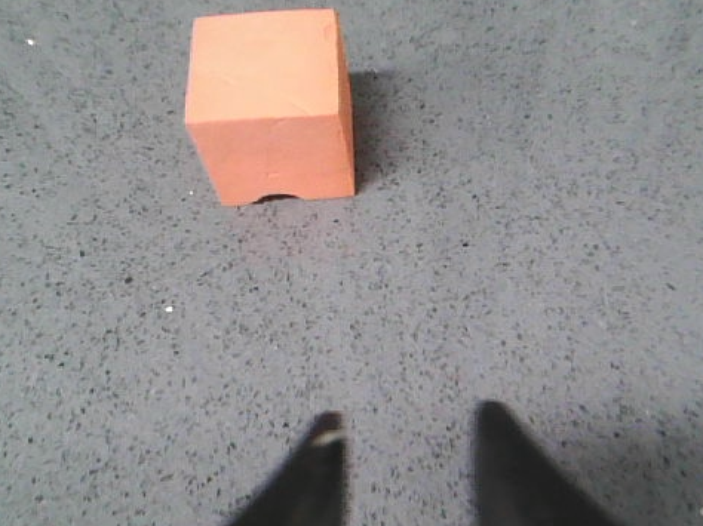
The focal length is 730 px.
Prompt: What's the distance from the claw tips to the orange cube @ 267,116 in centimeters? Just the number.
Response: 20.3

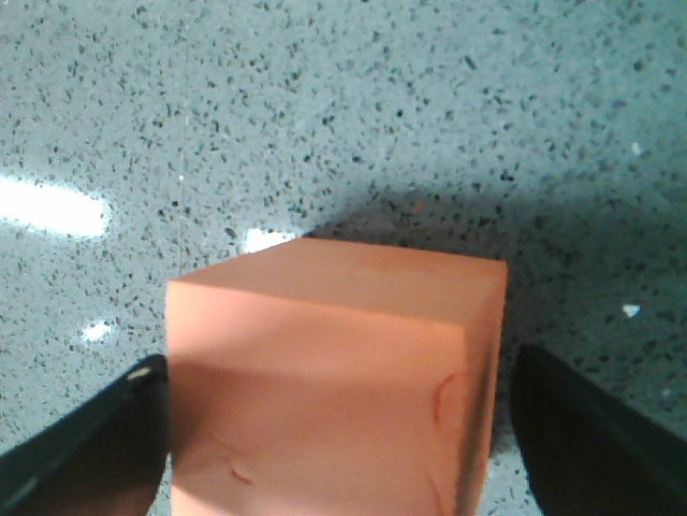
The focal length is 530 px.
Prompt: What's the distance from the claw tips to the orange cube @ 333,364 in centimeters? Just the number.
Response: 2.8

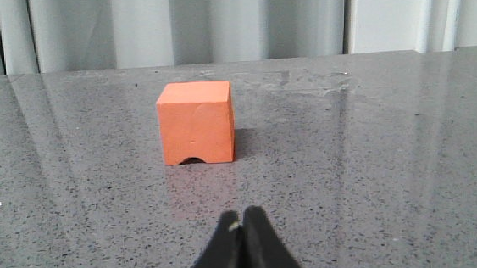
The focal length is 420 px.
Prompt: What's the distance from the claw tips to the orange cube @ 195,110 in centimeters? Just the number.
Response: 24.6

